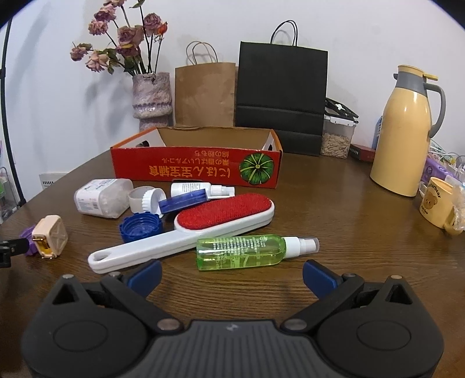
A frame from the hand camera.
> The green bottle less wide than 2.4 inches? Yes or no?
Yes
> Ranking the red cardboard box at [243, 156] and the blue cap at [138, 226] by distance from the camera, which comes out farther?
The red cardboard box
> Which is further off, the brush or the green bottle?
The brush
